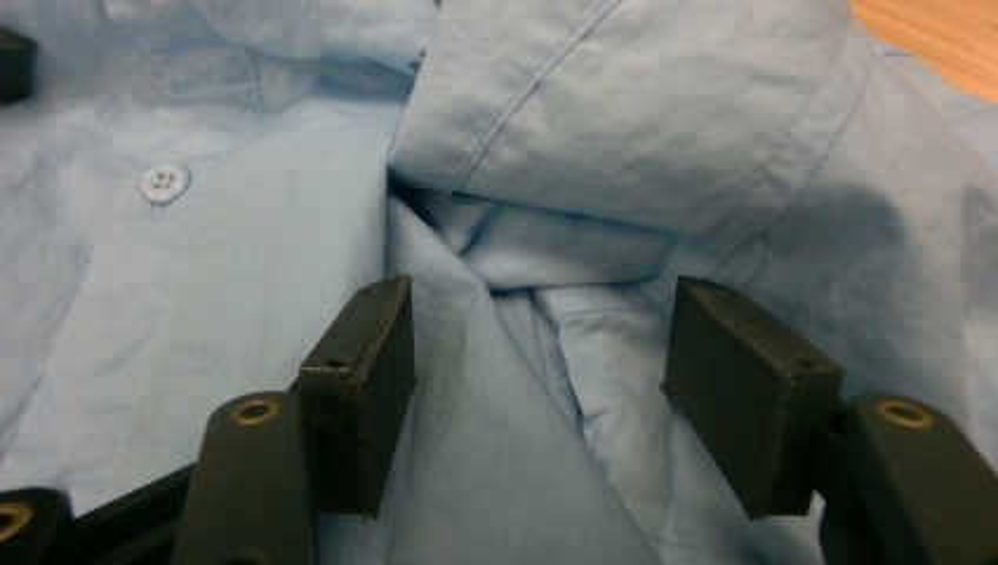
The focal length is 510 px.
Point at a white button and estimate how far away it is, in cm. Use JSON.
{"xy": [165, 182], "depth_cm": 11.2}
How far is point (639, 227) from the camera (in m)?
0.10
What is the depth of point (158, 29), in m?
0.13
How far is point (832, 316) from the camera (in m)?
0.09
